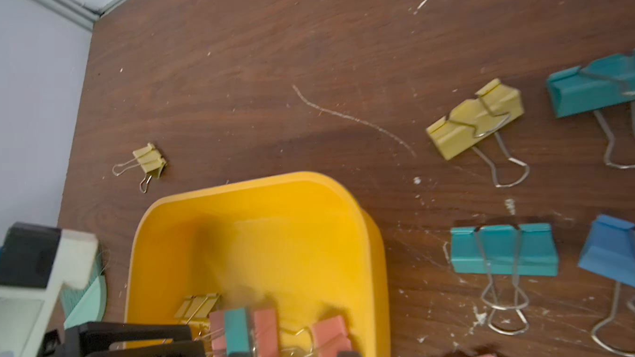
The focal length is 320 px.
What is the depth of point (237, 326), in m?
0.276
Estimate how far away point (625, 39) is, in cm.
18.0
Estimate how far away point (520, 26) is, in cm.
21.1
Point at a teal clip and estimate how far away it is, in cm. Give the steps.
Pixel: (537, 258)
Edge pixels: (504, 225), (504, 274)
Apparent size = 274 - 225 = 49 px
Physical size ≈ 2.8 cm
Depth = focal length × physical size / apparent size = 320 × 2.8 / 49 = 18.3 cm
